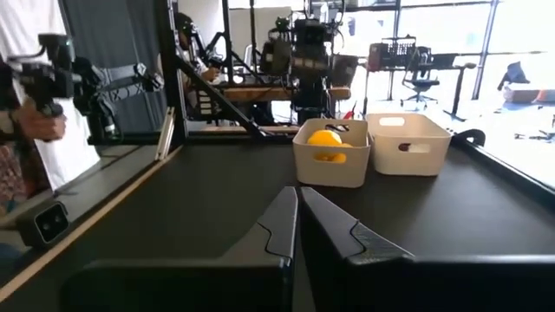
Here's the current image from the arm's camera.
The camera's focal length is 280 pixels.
(1) quick q: pixel x=161, y=163 farther from cam than pixel x=147, y=191? Answer yes or no.
Solution: Yes.
(2) Which is the far one, pixel x=493, y=94 or pixel x=437, y=221?
Solution: Pixel x=493, y=94.
(3) Estimate the distance that separates pixel x=437, y=221 and pixel x=179, y=66.
Solution: 679 millimeters.
(4) What's the distance between pixel x=161, y=163 and pixel x=147, y=191?
Solution: 157 millimeters.
(5) Which is more close to camera, pixel x=437, y=19 or pixel x=179, y=66?
Solution: Pixel x=179, y=66.
(6) For the log: distance between pixel x=249, y=211 and pixel x=437, y=19?
Solution: 3590 millimeters.
